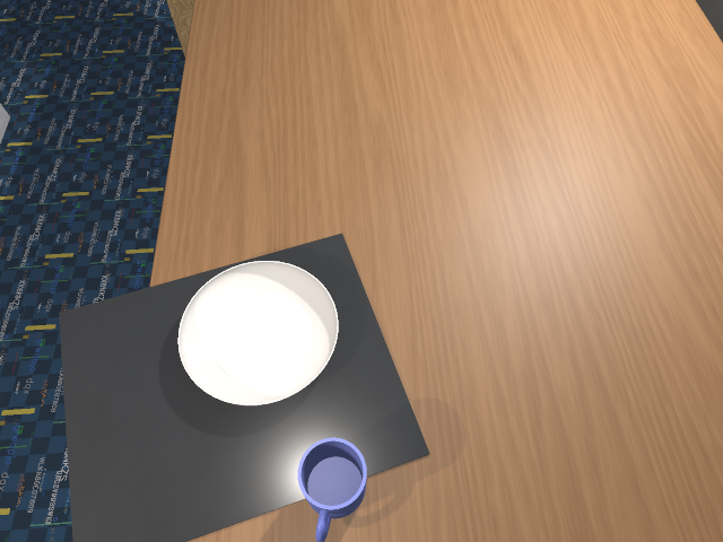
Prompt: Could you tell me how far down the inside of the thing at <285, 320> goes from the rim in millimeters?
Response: 26mm

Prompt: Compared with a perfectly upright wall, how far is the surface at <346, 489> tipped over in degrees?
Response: 90°

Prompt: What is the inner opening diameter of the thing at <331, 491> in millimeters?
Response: 68mm

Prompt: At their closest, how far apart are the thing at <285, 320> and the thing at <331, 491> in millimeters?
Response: 80mm

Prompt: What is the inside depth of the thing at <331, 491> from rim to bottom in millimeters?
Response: 68mm

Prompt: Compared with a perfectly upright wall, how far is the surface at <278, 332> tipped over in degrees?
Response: 90°

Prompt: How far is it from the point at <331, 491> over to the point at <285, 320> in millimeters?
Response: 240mm

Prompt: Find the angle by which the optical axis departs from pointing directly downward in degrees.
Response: 32°

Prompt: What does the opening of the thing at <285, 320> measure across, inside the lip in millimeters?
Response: 211mm

